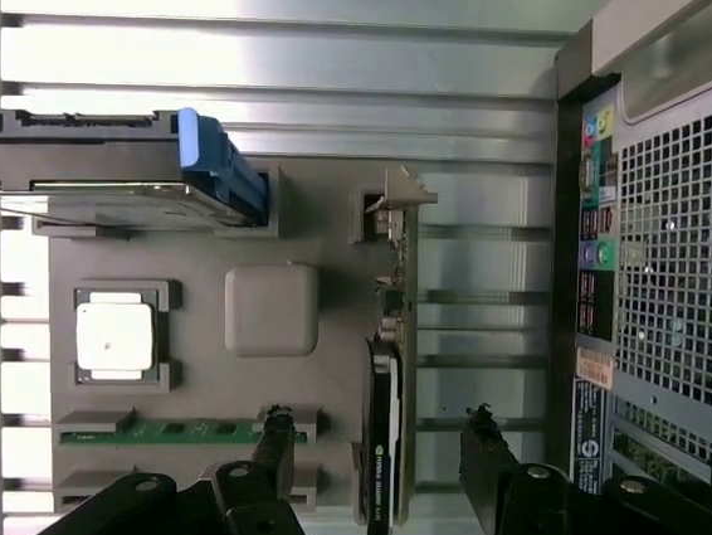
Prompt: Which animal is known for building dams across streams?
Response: The beaver is known for building dams across streams.

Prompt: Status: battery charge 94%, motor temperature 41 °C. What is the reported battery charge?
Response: The reported battery charge is 94%.

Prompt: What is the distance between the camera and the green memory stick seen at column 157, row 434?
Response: Approximately 27.3 cm.

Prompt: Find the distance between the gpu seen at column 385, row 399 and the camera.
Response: Approximately 22.1 cm.

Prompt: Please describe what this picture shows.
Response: Two black gripper fingers are positioned over a grey board holding computer components, including a green memory stick, a processor and an upright card, with a ribbed metallic surface behind and a computer case on the right.

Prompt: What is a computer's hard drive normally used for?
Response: Storing digital data.

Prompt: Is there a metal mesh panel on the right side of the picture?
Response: Yes, there is.

